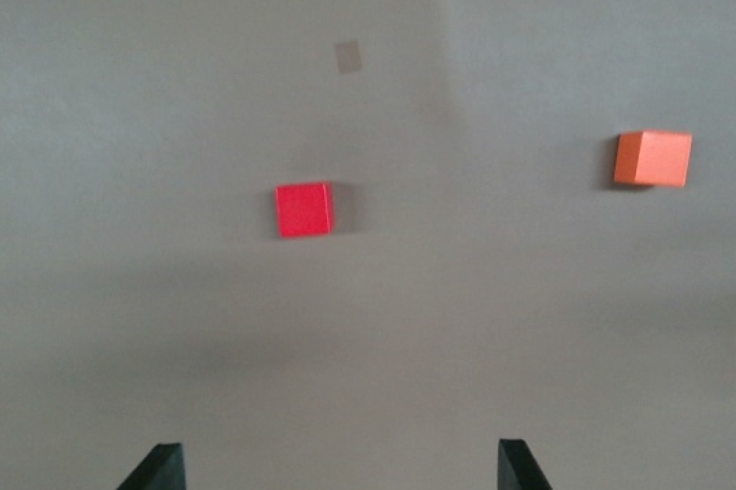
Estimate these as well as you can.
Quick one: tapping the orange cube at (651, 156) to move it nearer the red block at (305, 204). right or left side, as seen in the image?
Right.
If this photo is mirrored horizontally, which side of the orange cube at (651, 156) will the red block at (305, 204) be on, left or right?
Right.
